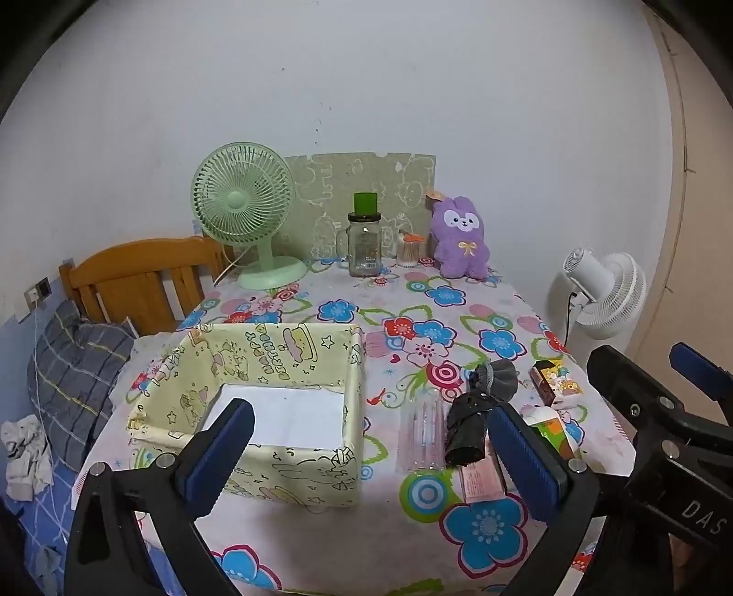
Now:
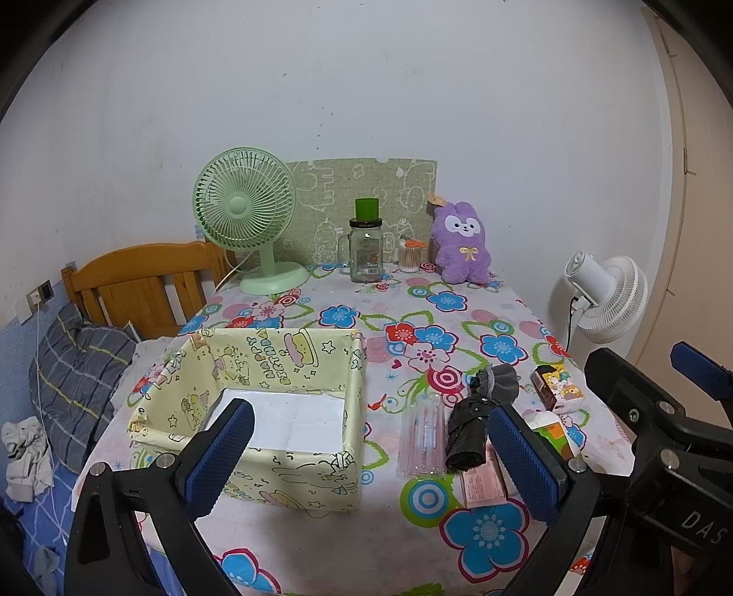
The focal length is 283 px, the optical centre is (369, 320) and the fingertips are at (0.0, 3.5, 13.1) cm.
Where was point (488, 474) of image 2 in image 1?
[487, 469]
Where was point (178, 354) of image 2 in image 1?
[176, 350]
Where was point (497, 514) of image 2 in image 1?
[496, 509]
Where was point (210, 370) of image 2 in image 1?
[209, 366]
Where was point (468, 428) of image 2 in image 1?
[467, 423]
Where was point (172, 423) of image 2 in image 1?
[171, 420]
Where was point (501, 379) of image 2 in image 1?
[500, 374]
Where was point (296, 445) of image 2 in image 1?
[296, 440]
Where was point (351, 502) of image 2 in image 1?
[351, 498]
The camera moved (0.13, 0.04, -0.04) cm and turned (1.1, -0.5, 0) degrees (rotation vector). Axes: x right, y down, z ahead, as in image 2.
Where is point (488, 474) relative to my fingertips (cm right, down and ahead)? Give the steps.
Same point in image 1: (487, 469)
Lens distortion: too large to triangulate
Depth by eye ≈ 22.4 cm
Right of the camera ≈ 11.4 cm
Down from the camera ≈ 14.7 cm
Offset = (right, down, depth) - fingertips = (11.4, 14.7, 22.4) - (0.0, 3.5, 13.1) = (11.4, 11.2, 9.3) cm
Would the fingertips close on that exact spot? no
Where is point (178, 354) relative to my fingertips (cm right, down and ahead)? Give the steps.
Same point in image 1: (176, 350)
Lens distortion: too large to triangulate
Depth by eye ≈ 24.7 cm
Right of the camera ≈ -20.1 cm
Down from the camera ≈ 3.6 cm
Offset = (right, down, depth) - fingertips = (-20.1, 3.6, 24.7) - (0.0, 3.5, 13.1) = (-20.1, 0.1, 11.6) cm
Would the fingertips close on that exact spot? no
